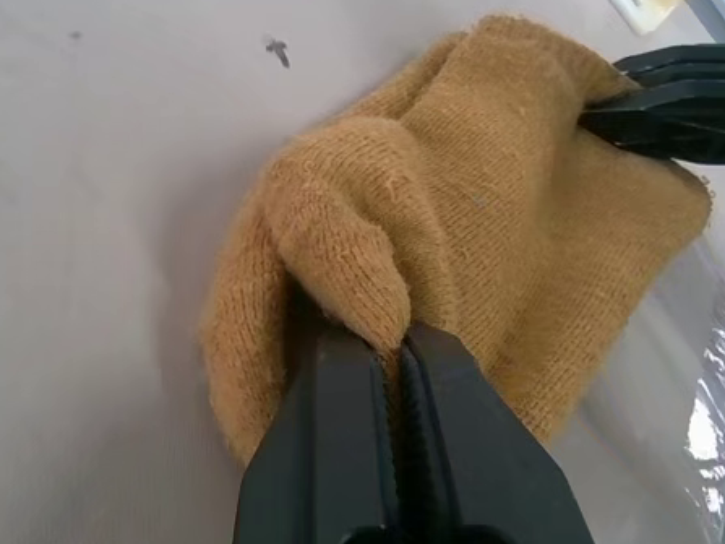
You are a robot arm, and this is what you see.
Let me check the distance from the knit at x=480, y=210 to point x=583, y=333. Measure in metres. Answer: 0.037 meters
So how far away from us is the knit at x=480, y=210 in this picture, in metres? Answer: 0.131 meters
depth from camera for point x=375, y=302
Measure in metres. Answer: 0.086 meters
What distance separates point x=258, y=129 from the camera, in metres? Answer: 0.133 meters
